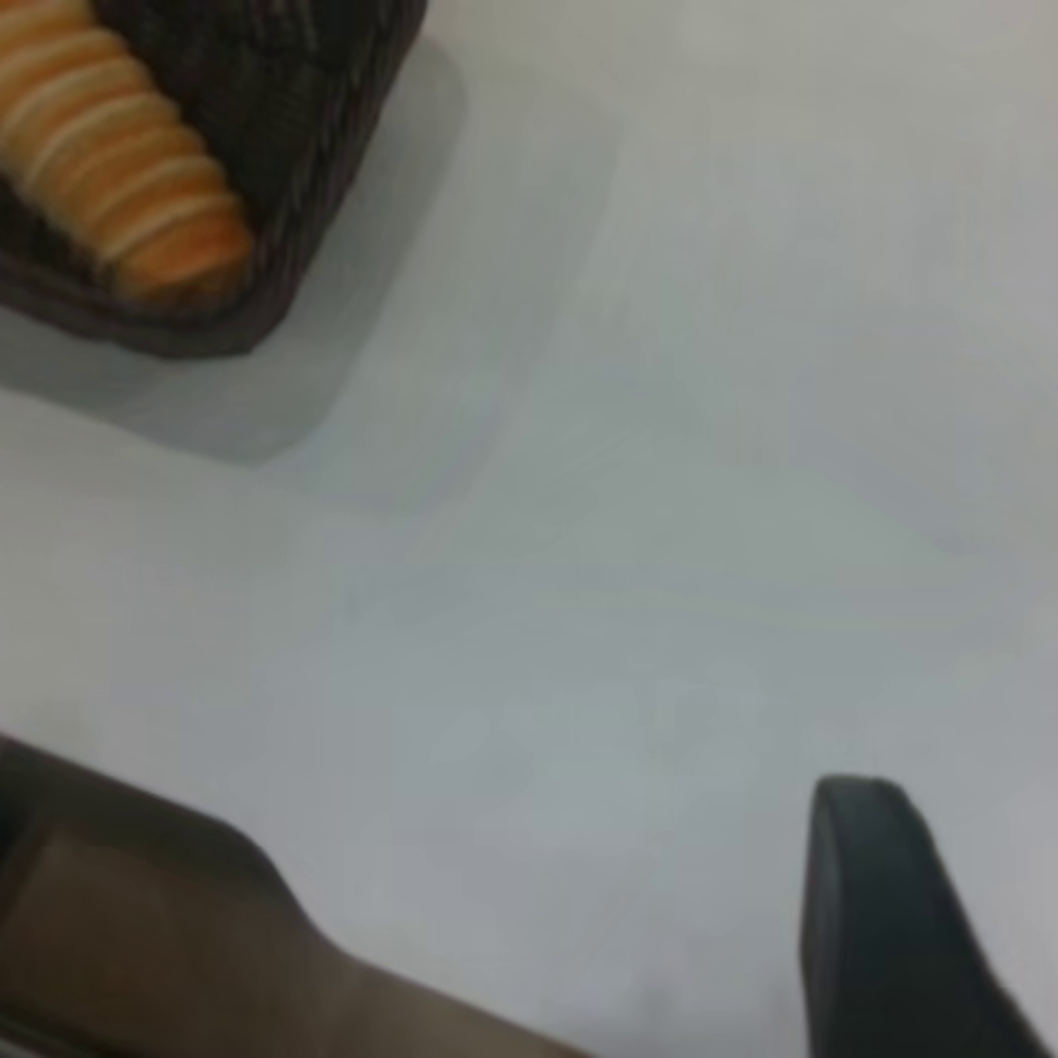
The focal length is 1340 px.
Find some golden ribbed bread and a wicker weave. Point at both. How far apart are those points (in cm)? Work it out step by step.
Golden ribbed bread: at (95, 148), depth ≈ 46.4 cm
Wicker weave: at (285, 109), depth ≈ 52.9 cm
Offset in the image plane ≈ 6.4 cm
Depth offset = 52.9 - 46.4 = 6.5 cm
Distance = √(offset in the image plane² + depth offset²) = √(6.4² + 6.5²) = 9.1 cm
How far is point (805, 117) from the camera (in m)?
0.540
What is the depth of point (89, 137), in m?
0.465
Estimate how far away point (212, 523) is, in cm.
48.3
